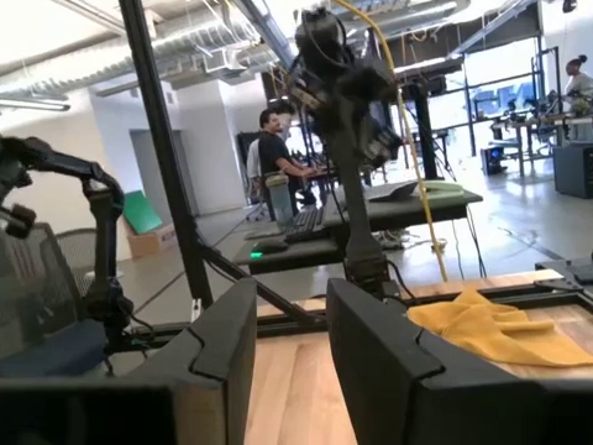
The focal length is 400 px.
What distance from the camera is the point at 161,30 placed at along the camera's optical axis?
3.872 meters

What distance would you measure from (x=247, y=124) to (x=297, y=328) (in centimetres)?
497.6

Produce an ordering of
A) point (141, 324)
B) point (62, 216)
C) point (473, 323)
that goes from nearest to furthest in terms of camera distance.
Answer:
point (473, 323)
point (141, 324)
point (62, 216)

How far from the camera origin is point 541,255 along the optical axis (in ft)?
10.085

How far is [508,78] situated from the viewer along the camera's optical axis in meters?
5.352

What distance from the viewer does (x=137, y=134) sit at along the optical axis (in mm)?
5121

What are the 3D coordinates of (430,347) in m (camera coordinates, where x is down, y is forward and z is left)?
(0.021, 0.070, -0.022)

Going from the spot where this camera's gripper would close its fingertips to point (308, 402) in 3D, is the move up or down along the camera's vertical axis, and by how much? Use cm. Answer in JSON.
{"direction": "down", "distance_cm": 26.2}

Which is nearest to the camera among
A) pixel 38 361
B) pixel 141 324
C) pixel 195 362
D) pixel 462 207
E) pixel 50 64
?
pixel 195 362

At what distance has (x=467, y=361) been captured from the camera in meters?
0.066

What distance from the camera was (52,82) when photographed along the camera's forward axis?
3987 millimetres

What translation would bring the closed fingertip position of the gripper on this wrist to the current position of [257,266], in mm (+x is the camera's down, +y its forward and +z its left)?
(117, 1123, 124)

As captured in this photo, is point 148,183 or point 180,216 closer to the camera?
point 180,216

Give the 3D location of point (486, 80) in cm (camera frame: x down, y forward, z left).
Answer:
(-181.6, 534.1, -241.1)

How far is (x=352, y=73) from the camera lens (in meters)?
0.548

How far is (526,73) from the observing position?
535.0cm

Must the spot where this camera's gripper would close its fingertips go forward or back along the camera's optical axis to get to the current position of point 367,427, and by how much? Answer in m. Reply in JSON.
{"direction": "back", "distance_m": 0.031}

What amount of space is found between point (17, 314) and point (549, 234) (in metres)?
3.816

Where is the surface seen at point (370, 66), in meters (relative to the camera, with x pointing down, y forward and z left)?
(-0.210, 0.547, -0.097)

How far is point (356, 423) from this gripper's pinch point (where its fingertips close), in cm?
3.7

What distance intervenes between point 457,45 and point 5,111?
18.409 ft

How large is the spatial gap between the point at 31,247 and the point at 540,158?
589.8 centimetres

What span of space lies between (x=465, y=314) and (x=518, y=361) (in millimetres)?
106

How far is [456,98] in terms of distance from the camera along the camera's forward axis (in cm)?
537.1

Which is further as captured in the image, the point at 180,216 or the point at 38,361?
the point at 38,361

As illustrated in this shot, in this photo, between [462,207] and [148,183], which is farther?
[148,183]

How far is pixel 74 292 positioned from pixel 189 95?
3.992 meters
